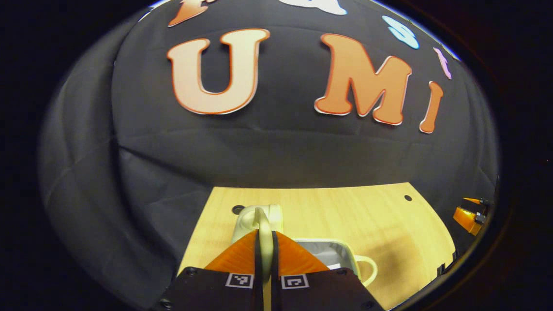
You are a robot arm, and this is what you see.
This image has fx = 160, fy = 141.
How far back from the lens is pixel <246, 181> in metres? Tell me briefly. It's 0.683 m away.
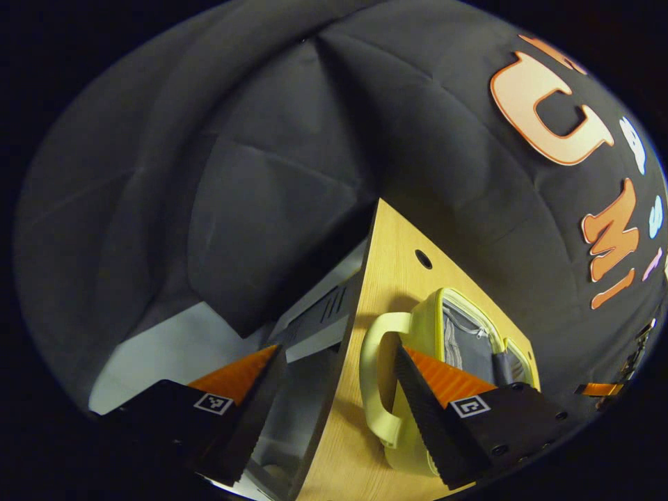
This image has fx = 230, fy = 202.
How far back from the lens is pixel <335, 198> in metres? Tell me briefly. It's 0.579 m away.
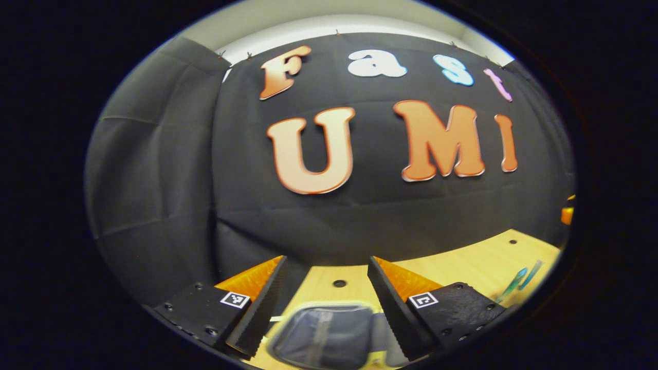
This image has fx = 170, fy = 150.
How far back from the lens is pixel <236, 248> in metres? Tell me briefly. It's 0.653 m away.
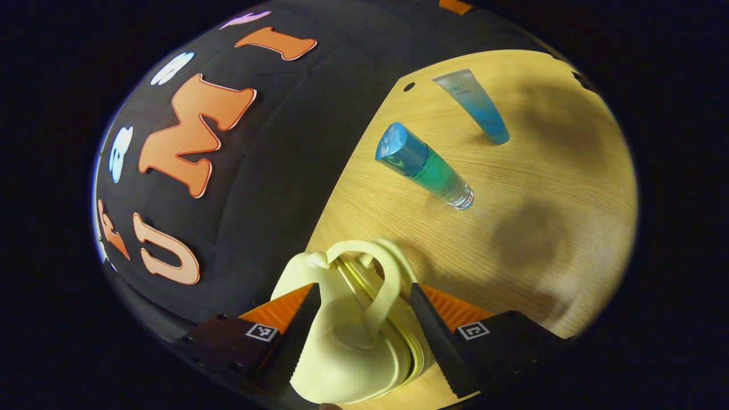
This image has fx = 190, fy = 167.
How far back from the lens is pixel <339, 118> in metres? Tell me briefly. It's 0.563 m away.
